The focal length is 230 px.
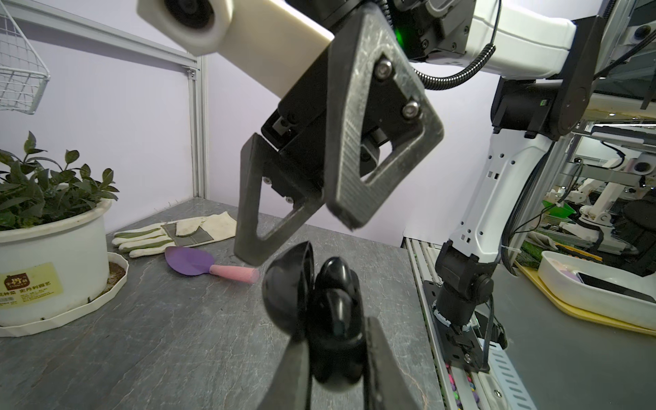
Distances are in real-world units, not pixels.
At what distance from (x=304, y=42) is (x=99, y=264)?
0.460 m

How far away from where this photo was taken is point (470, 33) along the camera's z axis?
218mm

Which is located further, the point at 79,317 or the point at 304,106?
the point at 79,317

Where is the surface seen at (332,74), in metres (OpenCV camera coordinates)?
(0.000, -0.047, 0.090)

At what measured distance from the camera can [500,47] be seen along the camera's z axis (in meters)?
0.251

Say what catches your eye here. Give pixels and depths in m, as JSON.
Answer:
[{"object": "purple trowel", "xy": [198, 264], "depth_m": 0.465}, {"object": "black charging case", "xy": [333, 358], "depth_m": 0.070}]

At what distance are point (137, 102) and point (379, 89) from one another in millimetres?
705

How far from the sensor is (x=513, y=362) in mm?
389

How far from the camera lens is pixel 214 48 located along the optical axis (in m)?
0.118

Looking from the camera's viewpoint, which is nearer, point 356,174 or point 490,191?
point 356,174

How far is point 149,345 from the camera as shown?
0.314 meters

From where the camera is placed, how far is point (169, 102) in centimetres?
65.0

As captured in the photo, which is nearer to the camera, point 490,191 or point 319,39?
point 319,39

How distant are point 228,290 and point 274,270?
40.1 cm

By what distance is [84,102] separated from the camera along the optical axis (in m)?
0.462

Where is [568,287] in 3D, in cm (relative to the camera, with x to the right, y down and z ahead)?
(55.3, 18.7, 53.8)

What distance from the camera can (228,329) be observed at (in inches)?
14.00

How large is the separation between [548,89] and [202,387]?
564mm
